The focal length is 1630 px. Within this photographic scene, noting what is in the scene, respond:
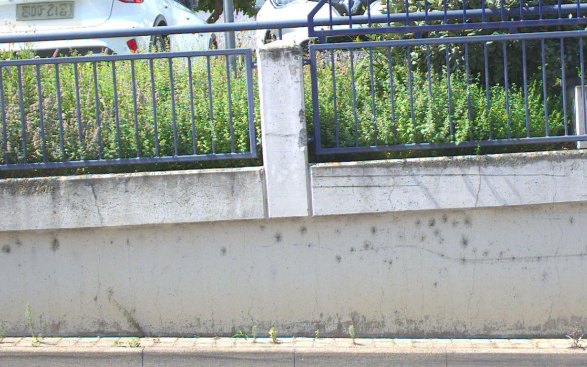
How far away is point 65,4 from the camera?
45.2 ft

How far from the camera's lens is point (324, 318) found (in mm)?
11226

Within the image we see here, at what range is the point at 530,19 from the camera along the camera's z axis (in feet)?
37.3

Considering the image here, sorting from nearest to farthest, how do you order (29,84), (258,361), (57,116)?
(258,361) < (57,116) < (29,84)

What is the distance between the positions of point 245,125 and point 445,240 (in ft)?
5.23

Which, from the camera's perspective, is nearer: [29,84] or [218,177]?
[218,177]

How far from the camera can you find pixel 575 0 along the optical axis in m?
11.8

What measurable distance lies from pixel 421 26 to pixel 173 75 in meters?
2.11

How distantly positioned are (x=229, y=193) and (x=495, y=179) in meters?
1.80

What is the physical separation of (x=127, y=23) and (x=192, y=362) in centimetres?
397

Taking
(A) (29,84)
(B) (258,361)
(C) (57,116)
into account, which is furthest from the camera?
(A) (29,84)

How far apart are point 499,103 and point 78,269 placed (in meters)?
3.12

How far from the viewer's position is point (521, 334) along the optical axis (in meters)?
11.2

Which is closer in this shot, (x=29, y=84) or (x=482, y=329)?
(x=482, y=329)

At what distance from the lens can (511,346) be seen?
1102 cm

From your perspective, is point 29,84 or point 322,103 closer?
point 322,103

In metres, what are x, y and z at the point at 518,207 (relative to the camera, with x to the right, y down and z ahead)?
(1.52, 0.16, 11.00)

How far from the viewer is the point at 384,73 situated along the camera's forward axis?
12384 millimetres

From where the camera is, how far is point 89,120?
454 inches

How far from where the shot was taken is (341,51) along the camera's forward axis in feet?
36.4

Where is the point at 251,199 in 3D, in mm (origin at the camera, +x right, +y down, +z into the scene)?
(-286, 107, 11076)

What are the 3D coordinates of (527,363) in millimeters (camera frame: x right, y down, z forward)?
(1535, 1172, 10702)

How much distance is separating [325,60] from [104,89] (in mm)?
1766
